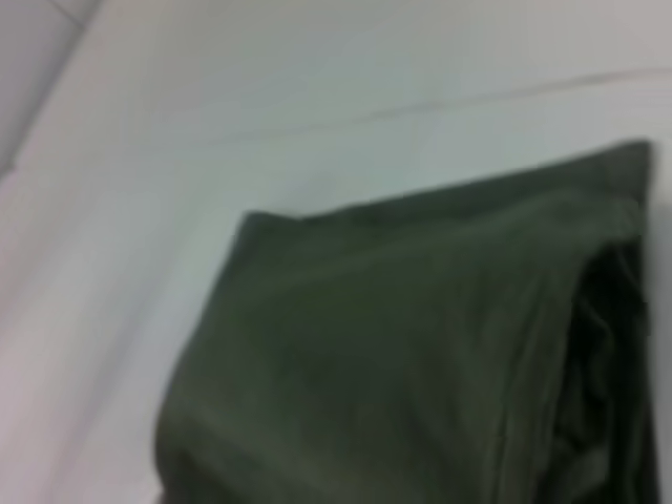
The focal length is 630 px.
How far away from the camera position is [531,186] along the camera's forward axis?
0.338m

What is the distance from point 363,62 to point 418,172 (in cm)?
13.0

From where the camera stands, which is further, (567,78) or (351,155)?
(351,155)

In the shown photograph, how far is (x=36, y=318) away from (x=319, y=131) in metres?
0.310

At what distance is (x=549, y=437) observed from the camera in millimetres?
263

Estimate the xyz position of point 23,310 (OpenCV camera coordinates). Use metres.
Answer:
(-0.292, 0.051, 0.588)

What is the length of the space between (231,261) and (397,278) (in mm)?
155

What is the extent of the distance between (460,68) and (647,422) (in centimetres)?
25.1

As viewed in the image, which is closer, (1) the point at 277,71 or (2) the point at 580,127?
(2) the point at 580,127

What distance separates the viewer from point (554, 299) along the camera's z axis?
283mm

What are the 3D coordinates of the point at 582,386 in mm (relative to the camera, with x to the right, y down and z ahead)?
(101, 56, 272)

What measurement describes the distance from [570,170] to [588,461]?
147 millimetres

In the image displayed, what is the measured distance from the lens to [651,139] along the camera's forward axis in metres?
0.314

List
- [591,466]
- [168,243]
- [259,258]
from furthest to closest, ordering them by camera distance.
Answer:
[168,243] > [259,258] > [591,466]

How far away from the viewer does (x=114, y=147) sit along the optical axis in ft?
2.107

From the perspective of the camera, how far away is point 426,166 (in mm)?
389

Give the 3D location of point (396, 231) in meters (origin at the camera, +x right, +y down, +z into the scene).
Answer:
(0.031, -0.013, 0.370)

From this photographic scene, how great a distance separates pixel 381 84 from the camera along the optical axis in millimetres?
452

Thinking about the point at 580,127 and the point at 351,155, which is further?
the point at 351,155

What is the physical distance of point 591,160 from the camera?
0.326 meters

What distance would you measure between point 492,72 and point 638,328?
19.2 cm

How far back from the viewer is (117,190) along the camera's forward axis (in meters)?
0.596

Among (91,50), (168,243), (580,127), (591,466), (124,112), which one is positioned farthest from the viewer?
(91,50)
